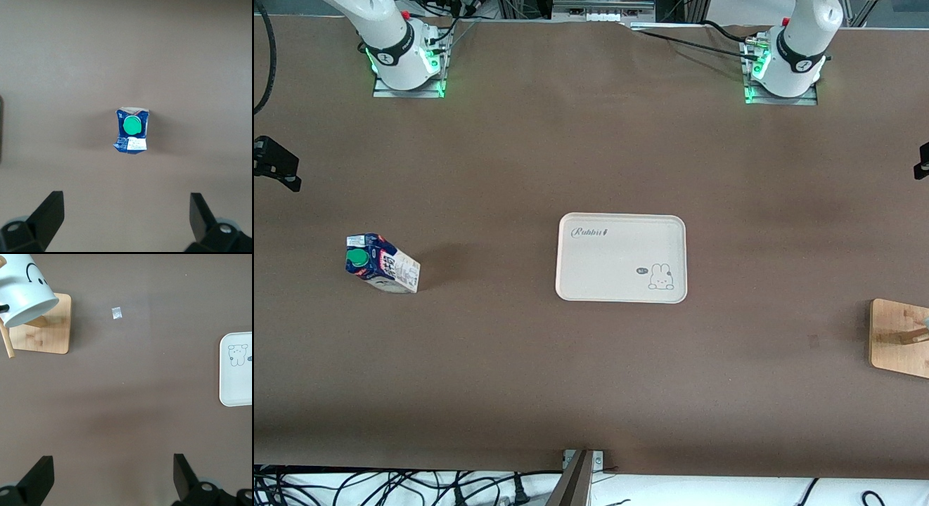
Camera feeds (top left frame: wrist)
Looking down the gripper's axis, the fingertips are behind the milk at 131,132 by 227 mm.
In the end effector's frame, the milk at 131,132's up/down displacement from the approach line is 12 mm up.
